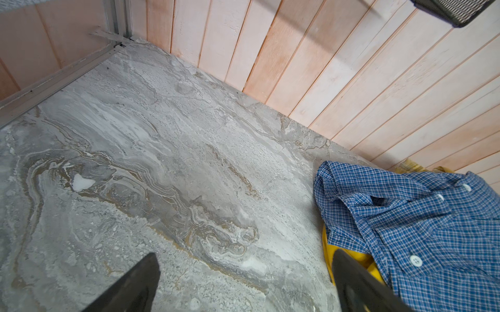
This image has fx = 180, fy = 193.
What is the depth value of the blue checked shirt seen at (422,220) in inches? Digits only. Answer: 10.0
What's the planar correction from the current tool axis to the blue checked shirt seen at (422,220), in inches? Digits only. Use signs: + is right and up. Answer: (10.3, -3.9)
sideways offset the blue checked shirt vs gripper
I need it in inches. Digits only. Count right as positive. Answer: 10.3
